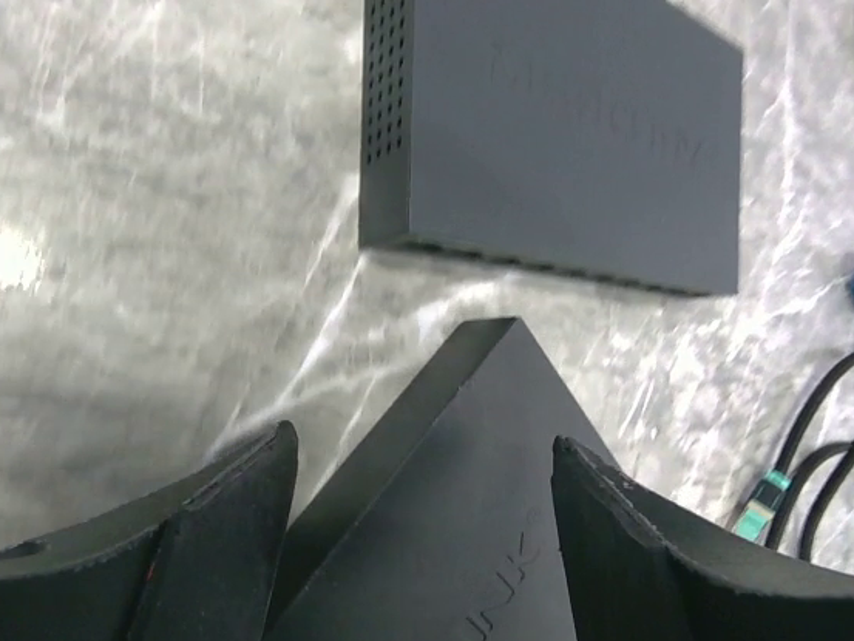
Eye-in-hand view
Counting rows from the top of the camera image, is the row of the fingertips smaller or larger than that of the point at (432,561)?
The row number is smaller for the fingertips.

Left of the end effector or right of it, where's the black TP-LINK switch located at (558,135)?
Right, that's it.

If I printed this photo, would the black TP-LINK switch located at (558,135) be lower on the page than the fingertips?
No.

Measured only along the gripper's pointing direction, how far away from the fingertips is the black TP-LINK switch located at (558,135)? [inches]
Roughly 3.4 inches.

